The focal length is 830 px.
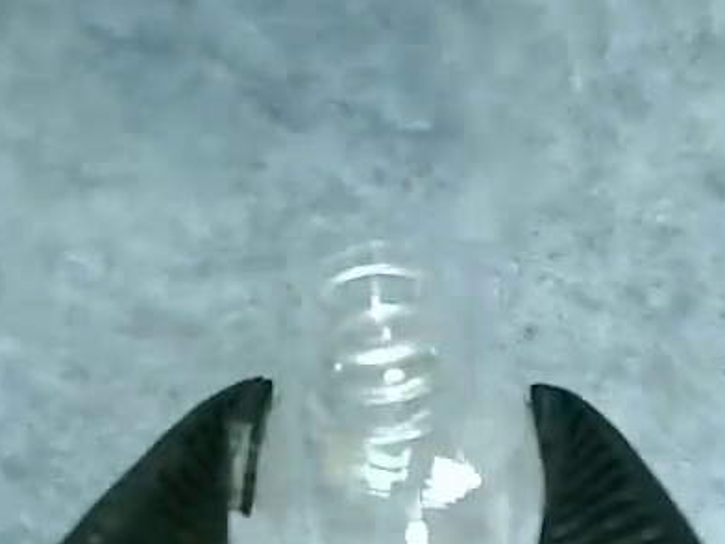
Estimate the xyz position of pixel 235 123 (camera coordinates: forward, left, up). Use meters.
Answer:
(0.154, 0.023, 0.027)

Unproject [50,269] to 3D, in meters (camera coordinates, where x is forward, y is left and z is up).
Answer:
(0.173, 0.062, 0.001)

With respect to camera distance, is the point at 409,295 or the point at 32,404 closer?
the point at 409,295

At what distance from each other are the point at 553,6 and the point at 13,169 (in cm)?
10.4

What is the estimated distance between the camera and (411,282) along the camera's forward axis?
164 millimetres

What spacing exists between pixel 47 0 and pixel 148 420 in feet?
0.293

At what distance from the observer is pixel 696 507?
0.183 meters

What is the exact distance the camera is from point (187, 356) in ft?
0.588

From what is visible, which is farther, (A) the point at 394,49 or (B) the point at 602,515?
(A) the point at 394,49

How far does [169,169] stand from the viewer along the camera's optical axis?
0.524 feet

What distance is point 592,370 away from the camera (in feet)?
0.556

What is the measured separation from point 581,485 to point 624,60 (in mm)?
75

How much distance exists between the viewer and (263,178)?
0.158m

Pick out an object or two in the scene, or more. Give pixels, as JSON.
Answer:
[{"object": "open bottle", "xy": [380, 530]}]

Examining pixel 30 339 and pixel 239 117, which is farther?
pixel 30 339

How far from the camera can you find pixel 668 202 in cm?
15.1

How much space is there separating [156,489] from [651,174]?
0.100m

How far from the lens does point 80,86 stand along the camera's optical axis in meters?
0.154
